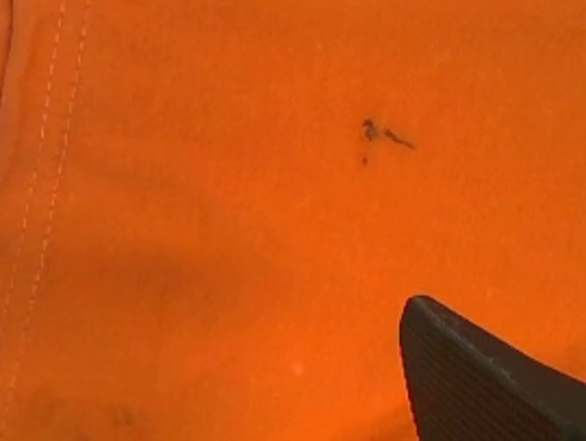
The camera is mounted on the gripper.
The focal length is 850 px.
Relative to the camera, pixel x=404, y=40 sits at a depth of 23 cm.
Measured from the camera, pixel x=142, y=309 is 21 cm away.
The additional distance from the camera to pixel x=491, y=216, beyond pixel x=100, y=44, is 4 cm.
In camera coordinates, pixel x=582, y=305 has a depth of 25 cm.
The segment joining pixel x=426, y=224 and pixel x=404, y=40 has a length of 5 cm.
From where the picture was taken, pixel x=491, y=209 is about 24 cm away.
